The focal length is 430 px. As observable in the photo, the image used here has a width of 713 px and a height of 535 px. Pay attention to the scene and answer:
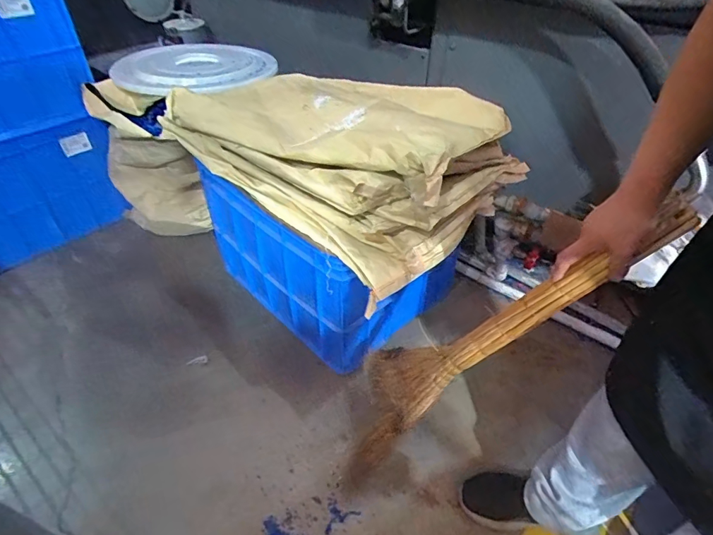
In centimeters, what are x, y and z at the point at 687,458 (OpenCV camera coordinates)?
(40.5, 23.4, 52.3)

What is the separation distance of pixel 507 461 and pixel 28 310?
1347 mm

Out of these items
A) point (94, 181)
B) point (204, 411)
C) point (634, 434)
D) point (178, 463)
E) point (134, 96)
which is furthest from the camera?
point (94, 181)

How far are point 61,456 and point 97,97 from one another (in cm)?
91.9

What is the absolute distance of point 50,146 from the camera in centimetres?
133.7

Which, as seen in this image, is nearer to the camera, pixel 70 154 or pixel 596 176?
pixel 596 176

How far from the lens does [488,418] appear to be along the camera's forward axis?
1019mm

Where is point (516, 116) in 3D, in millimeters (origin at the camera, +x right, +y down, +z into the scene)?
(397, -376, 1061)

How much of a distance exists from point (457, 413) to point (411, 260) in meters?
0.455

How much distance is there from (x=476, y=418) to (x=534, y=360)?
0.259 m

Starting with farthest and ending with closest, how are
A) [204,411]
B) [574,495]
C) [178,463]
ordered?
[204,411]
[178,463]
[574,495]

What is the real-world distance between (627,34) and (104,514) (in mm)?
1502

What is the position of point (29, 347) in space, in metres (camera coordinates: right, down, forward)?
(-0.883, 0.216, 1.153)

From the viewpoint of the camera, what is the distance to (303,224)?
0.922 meters

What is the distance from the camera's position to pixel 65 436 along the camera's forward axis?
952 mm

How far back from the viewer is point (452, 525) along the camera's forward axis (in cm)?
85.2

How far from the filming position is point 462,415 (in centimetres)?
103.3

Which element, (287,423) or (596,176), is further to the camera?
(596,176)

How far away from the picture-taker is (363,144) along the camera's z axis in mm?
767

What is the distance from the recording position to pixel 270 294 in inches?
46.38

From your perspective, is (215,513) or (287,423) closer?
(215,513)

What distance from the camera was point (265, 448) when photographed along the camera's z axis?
0.959 meters

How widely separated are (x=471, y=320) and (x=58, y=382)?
113.8cm
